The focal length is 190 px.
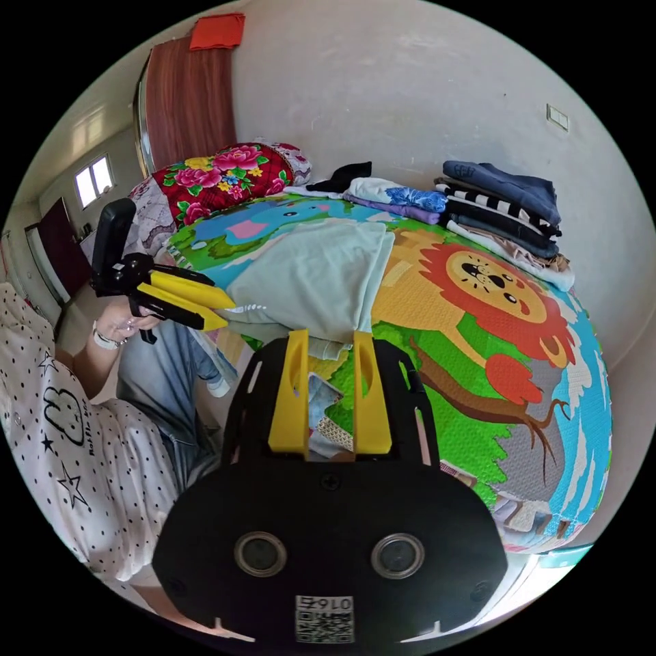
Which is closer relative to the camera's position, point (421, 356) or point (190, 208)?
point (421, 356)

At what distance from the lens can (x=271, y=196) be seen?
97.9 centimetres

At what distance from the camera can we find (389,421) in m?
0.067

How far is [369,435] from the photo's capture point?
2.46 inches

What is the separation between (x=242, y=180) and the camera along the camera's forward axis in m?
0.859

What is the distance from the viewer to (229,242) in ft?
1.812

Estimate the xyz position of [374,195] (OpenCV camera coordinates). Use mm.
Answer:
(193, -606, 701)

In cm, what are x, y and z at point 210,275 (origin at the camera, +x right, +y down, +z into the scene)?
(-31.7, -15.8, 43.9)

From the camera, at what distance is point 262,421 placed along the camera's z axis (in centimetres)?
6.6

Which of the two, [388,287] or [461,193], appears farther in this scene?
[461,193]

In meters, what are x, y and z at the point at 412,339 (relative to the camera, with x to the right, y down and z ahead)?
(0.125, 0.007, 0.275)

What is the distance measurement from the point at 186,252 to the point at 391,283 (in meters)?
0.714

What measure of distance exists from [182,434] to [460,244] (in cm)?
107.0

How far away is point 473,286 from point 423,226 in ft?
1.355

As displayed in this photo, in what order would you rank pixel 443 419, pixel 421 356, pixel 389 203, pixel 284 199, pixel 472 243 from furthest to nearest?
1. pixel 284 199
2. pixel 389 203
3. pixel 472 243
4. pixel 421 356
5. pixel 443 419

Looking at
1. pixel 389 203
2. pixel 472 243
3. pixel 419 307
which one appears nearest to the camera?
pixel 419 307

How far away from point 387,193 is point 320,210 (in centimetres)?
30.0

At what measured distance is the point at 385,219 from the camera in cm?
66.2

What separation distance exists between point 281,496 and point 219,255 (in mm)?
633

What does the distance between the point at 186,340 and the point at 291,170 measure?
1.262 meters

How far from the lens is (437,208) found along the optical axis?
0.569m

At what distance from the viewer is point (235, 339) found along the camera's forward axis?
0.341 metres

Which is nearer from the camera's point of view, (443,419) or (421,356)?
(443,419)
